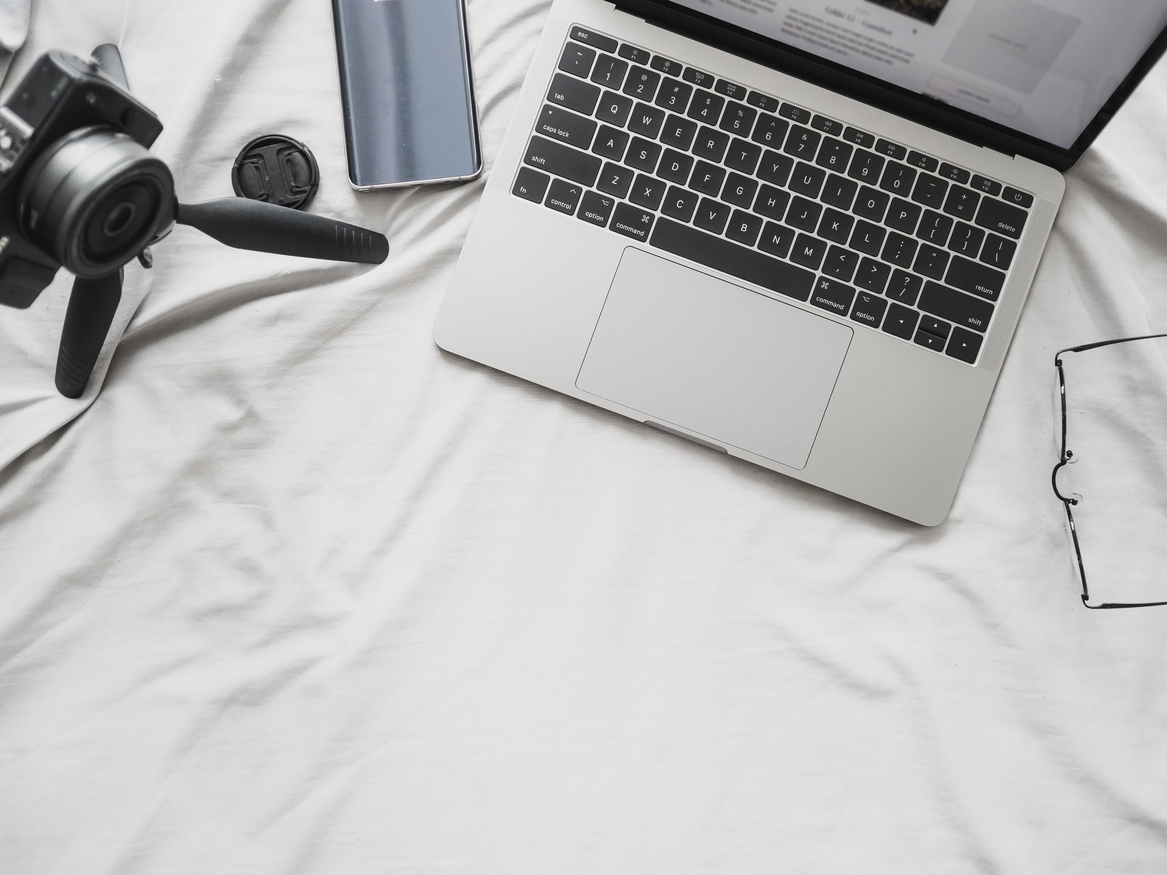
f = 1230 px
i need the depth for the black tripod at x=214, y=223

59.7 cm

i need the depth for the shift key at x=562, y=161

66.0 cm

i need the depth for the laptop keyboard at x=774, y=195

66.2 cm

i need the depth for the lens cap at x=275, y=172

68.3 cm

i need the depth for the black keyboard key at x=733, y=259

66.1 cm

